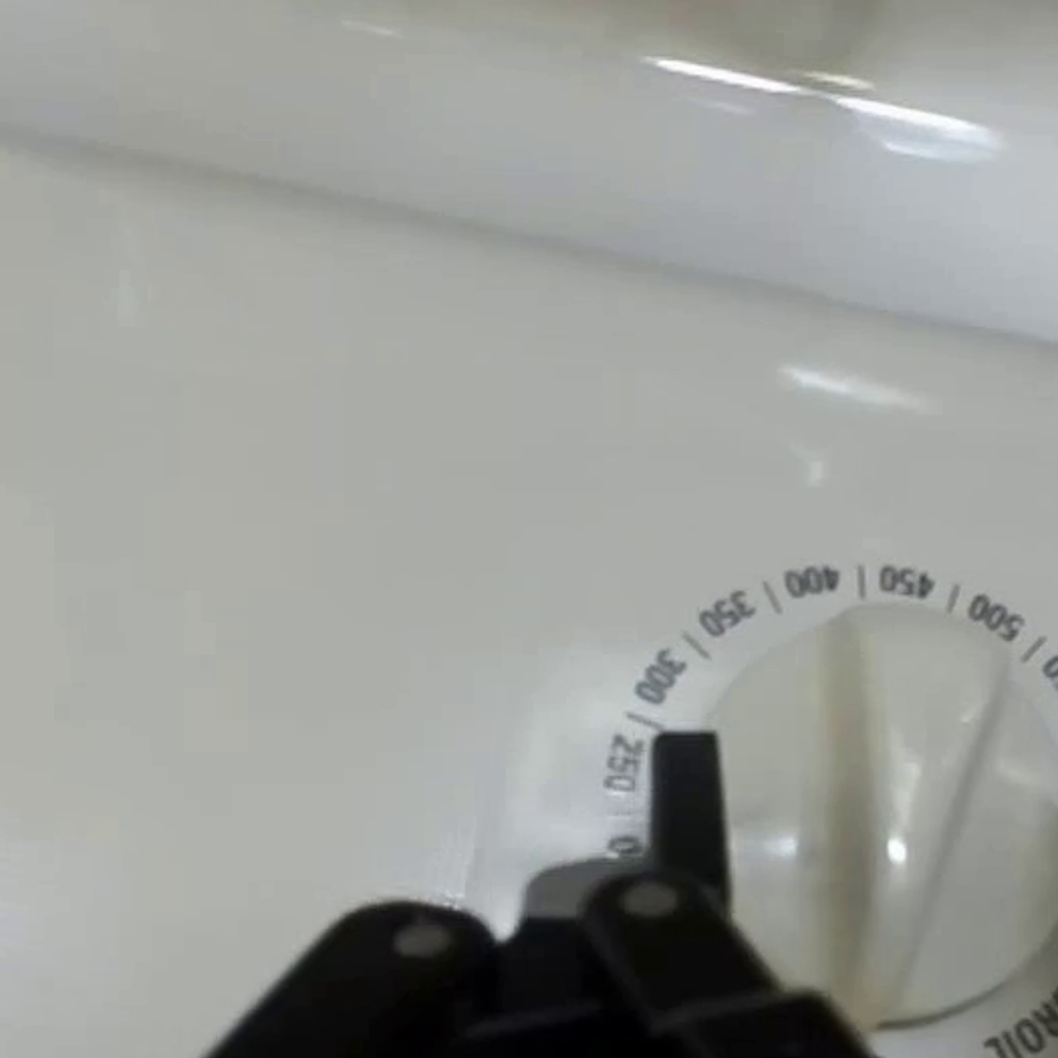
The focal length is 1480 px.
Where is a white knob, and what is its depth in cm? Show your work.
Location: (899, 788)
Edges: (807, 636), (971, 998)
Size in pixels = sqrt((971 - 807)**2 + (998 - 636)**2) = 397 px
True size ~ 5.0 cm
Depth = focal length * true size / size in pixels = 1480 * 5.0 / 397 = 18.6 cm
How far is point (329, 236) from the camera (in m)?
0.222
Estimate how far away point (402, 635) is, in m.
0.200
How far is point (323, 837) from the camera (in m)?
0.190
